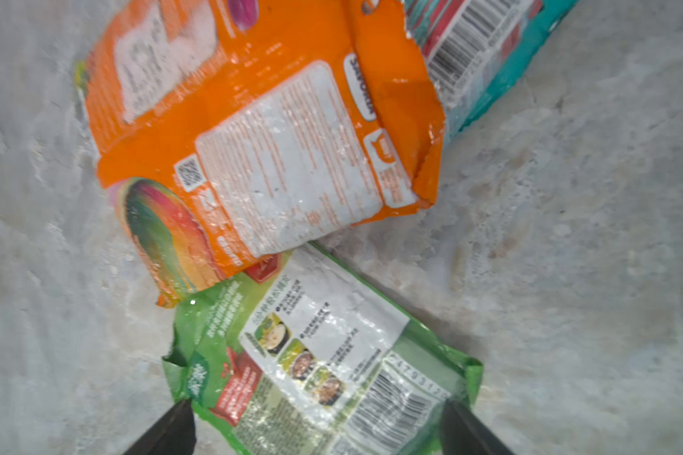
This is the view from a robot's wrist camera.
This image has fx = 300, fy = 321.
distance camera to the orange snack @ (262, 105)	11.7 centimetres.
the orange snack horizontal offset from tool tip	Left by 2.4 centimetres.
